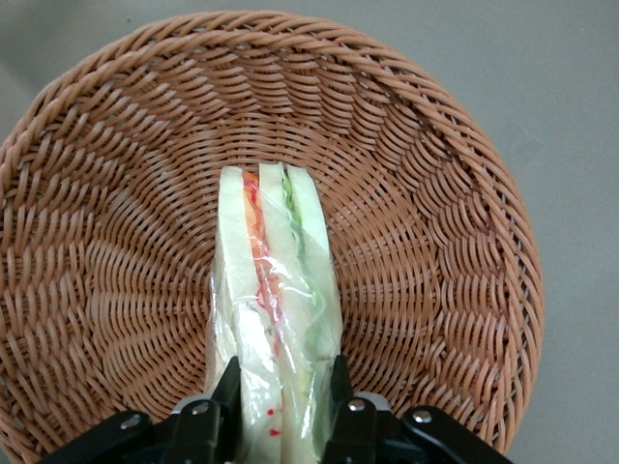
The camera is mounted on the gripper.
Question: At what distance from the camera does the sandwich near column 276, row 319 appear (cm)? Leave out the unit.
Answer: 14.7

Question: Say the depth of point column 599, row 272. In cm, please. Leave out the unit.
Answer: 23.0

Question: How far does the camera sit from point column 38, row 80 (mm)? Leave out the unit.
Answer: 246

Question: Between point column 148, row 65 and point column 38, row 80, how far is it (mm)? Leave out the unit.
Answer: 115

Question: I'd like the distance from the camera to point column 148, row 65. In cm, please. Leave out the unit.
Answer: 18.8

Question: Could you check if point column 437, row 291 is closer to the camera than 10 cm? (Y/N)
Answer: N

